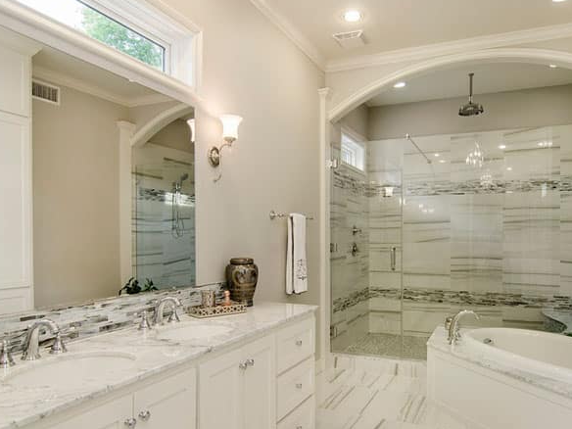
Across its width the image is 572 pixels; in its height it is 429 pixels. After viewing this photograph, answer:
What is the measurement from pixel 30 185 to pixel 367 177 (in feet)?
14.2

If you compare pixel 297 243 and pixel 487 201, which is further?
pixel 487 201

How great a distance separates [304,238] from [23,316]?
2.15 metres

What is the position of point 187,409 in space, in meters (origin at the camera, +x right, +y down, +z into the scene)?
(-0.34, 0.68, 1.49)

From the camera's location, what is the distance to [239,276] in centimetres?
252

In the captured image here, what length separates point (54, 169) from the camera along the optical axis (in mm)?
1655

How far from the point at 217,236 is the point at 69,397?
1.52 meters

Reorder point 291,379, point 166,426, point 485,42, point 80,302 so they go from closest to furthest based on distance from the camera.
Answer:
point 166,426 < point 80,302 < point 291,379 < point 485,42

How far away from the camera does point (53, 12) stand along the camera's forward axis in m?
1.72

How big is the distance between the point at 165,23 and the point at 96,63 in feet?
1.71

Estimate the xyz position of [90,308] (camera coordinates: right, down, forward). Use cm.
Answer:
(-79, 38, 175)

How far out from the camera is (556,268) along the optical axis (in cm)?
458

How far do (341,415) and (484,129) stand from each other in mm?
3654

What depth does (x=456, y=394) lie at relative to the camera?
289 centimetres

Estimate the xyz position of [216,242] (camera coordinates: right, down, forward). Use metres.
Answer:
(-0.40, 0.17, 2.56)

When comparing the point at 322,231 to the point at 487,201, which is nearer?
the point at 322,231

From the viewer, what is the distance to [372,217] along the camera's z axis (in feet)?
17.7

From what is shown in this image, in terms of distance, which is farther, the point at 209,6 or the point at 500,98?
the point at 500,98

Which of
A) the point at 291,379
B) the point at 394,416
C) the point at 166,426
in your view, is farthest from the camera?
the point at 394,416

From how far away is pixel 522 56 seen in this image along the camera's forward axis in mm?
3461

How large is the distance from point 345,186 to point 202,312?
9.15ft

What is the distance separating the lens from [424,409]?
302 cm

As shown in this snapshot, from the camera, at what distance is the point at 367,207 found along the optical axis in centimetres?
538
